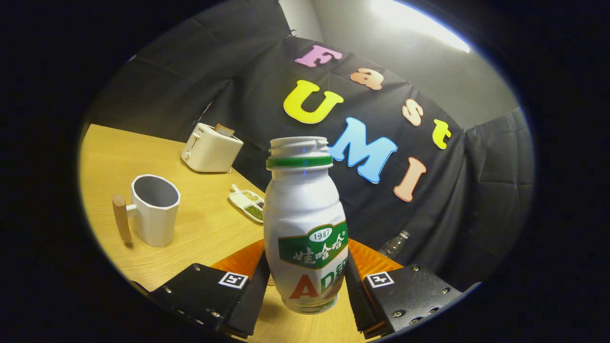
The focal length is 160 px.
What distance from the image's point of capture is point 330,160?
0.306ft

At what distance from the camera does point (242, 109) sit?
0.967m

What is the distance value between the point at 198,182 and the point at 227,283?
57.1cm

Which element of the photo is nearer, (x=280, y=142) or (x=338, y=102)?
(x=280, y=142)

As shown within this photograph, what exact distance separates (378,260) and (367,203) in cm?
83.5

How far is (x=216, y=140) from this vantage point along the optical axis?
0.569 m

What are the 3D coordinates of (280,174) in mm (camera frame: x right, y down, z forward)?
(-16, -2, 88)

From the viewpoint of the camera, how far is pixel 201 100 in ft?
2.835

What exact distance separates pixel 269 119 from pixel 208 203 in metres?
0.764

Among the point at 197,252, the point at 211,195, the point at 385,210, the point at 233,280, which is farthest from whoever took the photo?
the point at 385,210

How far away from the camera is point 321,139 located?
8.9cm

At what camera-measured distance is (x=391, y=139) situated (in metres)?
0.843

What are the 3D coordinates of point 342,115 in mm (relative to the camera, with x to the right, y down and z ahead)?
(212, -443, 884)

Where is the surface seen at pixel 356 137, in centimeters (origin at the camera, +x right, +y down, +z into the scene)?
(28.6, -27.5, 87.3)

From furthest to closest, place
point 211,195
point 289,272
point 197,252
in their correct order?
point 211,195 > point 197,252 > point 289,272

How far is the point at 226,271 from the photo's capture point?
0.219 ft

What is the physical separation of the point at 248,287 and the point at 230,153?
73.5cm

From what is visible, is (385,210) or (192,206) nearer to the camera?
(192,206)

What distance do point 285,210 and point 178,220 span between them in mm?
339

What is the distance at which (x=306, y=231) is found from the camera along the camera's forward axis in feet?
0.260

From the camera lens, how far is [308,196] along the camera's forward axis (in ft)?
0.277

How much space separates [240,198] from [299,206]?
0.511 meters

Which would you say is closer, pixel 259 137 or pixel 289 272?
pixel 289 272
